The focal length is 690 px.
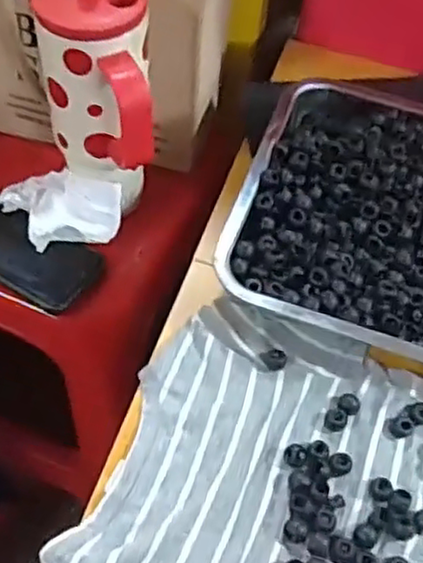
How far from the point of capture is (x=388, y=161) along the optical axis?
552 mm

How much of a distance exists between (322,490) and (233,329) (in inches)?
5.23

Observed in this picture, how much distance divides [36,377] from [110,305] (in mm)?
201

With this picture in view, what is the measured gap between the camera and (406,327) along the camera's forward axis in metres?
0.513

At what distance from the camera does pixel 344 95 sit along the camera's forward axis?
606 millimetres

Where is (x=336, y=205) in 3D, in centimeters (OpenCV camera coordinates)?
(9.5, -5.7, 53.7)

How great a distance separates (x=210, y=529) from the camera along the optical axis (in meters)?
0.431

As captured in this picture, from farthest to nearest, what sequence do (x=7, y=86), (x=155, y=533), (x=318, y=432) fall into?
1. (x=7, y=86)
2. (x=318, y=432)
3. (x=155, y=533)

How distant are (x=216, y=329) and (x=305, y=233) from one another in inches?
3.98

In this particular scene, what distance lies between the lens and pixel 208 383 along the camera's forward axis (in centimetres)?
48.9

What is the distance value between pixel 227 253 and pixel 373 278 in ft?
0.360

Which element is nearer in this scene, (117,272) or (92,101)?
(92,101)

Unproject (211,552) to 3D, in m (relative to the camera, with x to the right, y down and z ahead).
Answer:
(0.000, 0.169, 0.423)

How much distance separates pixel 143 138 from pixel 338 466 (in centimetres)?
28.1

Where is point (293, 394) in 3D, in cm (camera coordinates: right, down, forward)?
(5.8, 8.0, 48.6)

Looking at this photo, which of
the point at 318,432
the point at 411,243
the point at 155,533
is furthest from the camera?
the point at 411,243

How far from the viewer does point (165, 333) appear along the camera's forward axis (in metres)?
0.511

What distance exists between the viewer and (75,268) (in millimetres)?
649

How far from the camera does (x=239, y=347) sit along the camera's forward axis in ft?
1.656

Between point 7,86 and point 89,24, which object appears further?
point 7,86

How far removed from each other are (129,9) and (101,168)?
13.3cm

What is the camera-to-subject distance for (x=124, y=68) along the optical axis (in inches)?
20.58

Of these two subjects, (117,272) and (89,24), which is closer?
(89,24)
